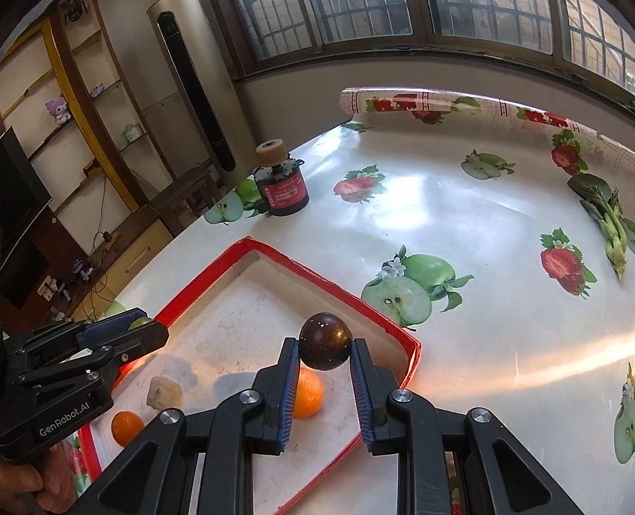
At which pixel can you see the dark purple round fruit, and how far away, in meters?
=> column 325, row 341, 0.116 metres
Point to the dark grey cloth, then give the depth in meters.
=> No dark grey cloth in view.
